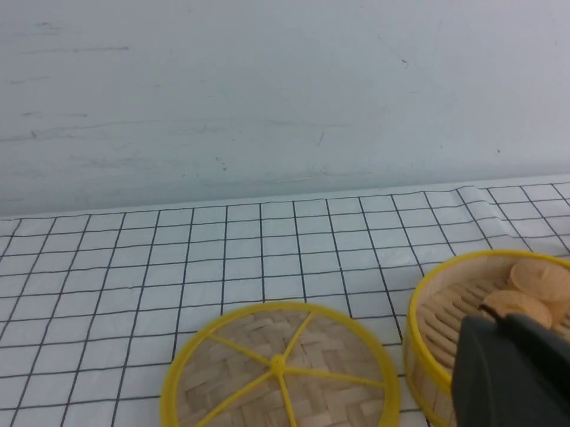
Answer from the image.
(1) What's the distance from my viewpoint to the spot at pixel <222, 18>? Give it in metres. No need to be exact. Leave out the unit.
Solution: 0.67
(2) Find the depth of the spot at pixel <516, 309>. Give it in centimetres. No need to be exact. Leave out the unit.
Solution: 50
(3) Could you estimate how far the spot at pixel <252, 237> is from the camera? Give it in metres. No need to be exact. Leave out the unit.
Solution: 0.72
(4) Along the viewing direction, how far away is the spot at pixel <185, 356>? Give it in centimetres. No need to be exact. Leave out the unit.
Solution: 53
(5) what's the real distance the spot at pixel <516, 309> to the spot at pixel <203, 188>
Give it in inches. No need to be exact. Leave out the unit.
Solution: 19
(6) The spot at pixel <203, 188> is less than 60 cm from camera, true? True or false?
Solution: false
